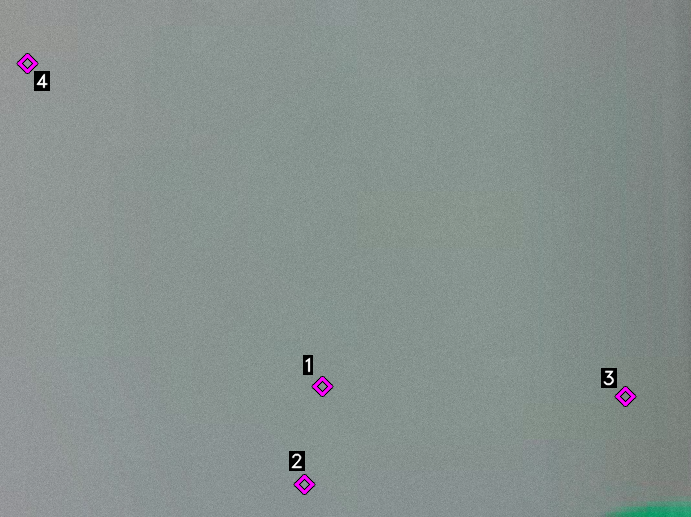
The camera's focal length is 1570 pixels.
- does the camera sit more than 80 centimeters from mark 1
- no
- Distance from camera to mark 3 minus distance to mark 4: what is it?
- 20.3 centimeters
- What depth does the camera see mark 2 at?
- 45.8 centimeters
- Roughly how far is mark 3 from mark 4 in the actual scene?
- 29.6 centimeters
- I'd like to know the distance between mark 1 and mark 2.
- 3.2 centimeters
